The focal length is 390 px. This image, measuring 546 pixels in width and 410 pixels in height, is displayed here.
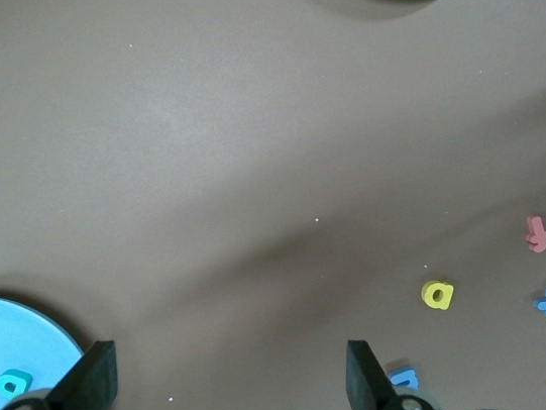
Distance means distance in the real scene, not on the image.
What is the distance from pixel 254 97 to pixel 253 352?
0.748 feet

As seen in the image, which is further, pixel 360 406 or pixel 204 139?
pixel 204 139

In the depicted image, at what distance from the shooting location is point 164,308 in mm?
345

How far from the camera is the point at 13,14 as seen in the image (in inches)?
11.86

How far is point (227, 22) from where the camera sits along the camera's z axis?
12.45 inches

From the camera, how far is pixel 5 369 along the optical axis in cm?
33.5

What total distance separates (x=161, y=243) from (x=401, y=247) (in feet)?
0.698

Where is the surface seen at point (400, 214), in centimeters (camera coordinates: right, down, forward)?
(11.3, 0.8, 35.2)

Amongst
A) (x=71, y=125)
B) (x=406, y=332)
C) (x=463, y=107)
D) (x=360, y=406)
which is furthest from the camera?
(x=406, y=332)

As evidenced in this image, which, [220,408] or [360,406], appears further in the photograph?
[220,408]

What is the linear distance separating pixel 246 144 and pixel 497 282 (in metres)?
0.263

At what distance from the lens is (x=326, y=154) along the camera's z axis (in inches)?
13.32

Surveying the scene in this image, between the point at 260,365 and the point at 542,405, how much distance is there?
280 millimetres

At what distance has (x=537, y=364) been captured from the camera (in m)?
0.385

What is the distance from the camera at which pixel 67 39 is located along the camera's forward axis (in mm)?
307

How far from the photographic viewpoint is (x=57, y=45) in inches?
12.09

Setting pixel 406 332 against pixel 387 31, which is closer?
pixel 387 31

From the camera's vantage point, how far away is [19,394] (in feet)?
1.093

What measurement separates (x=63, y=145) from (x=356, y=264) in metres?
0.273

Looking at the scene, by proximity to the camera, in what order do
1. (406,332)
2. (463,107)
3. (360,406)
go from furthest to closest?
(406,332) → (463,107) → (360,406)

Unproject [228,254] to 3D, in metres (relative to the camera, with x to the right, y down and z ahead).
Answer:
(-0.039, 0.044, 0.344)

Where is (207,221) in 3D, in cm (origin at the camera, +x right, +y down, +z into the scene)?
(-5.7, 1.4, 33.8)

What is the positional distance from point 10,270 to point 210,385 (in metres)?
0.205
